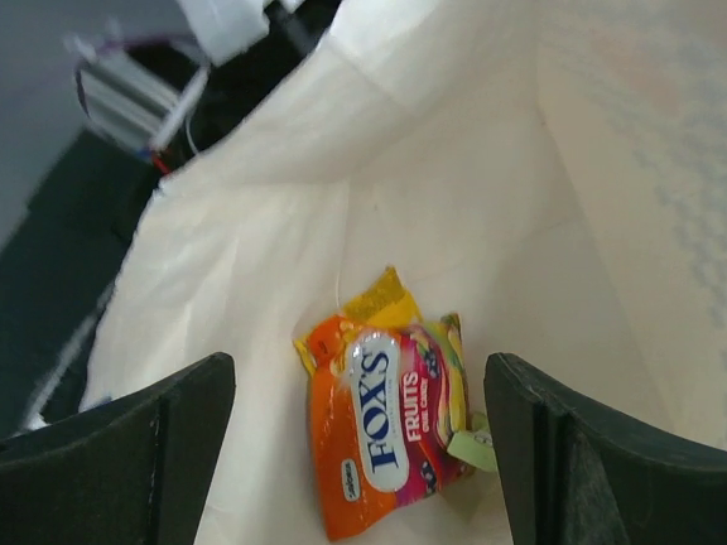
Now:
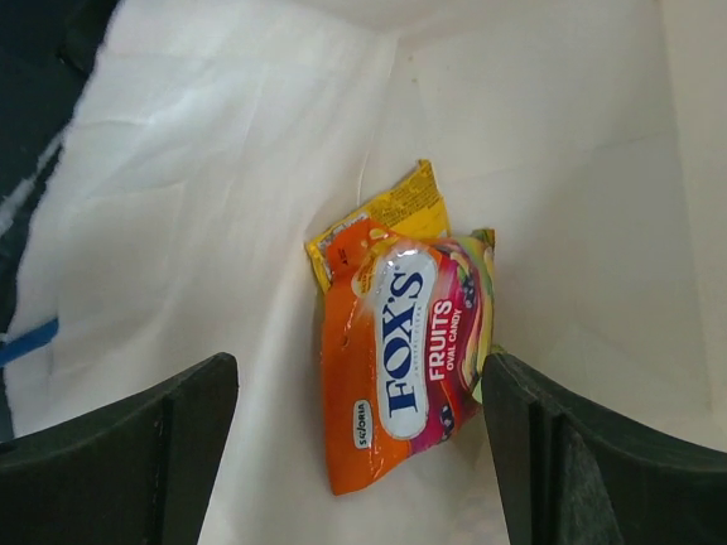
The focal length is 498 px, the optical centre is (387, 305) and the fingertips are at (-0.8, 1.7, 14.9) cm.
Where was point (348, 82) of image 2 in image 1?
[310, 221]
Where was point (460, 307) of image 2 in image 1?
[426, 377]
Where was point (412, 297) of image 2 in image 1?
[381, 372]
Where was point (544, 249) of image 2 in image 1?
[502, 323]
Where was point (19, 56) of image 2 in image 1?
[86, 236]
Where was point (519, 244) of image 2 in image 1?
[480, 322]
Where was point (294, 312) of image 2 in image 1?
[289, 395]
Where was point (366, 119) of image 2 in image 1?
[336, 242]
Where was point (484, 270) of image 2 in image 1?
[447, 346]
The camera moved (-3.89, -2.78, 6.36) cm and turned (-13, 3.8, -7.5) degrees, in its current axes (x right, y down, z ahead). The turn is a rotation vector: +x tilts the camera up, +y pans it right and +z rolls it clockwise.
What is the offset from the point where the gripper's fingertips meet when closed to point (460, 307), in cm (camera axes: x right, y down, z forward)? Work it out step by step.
In image 1: (426, 377)
Lens distortion: small
Corrected for the turn = (426, 377) rotated by (13, -3.8, 7.5) degrees = (390, 266)
Shift in x = 390 - 460 = -70 px
Pixels from centre = 390 - 387 = 3 px
Depth = (focal length · move right - pixels from centre · move ahead) / shift = (498 · (-3.89) - 3 · 6.36) / (-70) = (-1937.22 - 19.08) / (-70) = -1956.3 / (-70) = 27.9 cm
Right of the camera = (x - centre x) · depth / focal length = (460 - 387) · 27.9 / 498 = 4.1 cm
Down from the camera = (y - centre y) · depth / focal length = (307 - 305) · 27.9 / 498 = 0.1 cm
From the fingertips = (right, down, depth) - fingertips = (4.1, 0.1, 27.9) - (-0.8, 1.7, 14.9) = (4.9, -1.6, 13.0) cm
If I closed now, would that point be between the fingertips? no
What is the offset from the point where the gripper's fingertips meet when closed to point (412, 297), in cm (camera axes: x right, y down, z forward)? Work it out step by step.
In image 1: (381, 372)
Lens distortion: small
Corrected for the turn = (381, 372) rotated by (13, -3.8, 7.5) degrees = (347, 255)
Shift in x = 347 - 412 = -65 px
Pixels from centre = 347 - 387 = -40 px
Depth = (focal length · move right - pixels from centre · move ahead) / shift = (498 · (-3.89) - (-40) · 6.36) / (-65) = (-1937.22 - (-254.4)) / (-65) = -1682.82 / (-65) = 25.9 cm
Right of the camera = (x - centre x) · depth / focal length = (412 - 387) · 25.9 / 498 = 1.3 cm
Down from the camera = (y - centre y) · depth / focal length = (297 - 305) · 25.9 / 498 = -0.4 cm
From the fingertips = (right, down, depth) - fingertips = (1.3, -0.4, 25.9) - (-0.8, 1.7, 14.9) = (2.1, -2.1, 11.0) cm
If I closed now, would that point be between the fingertips? no
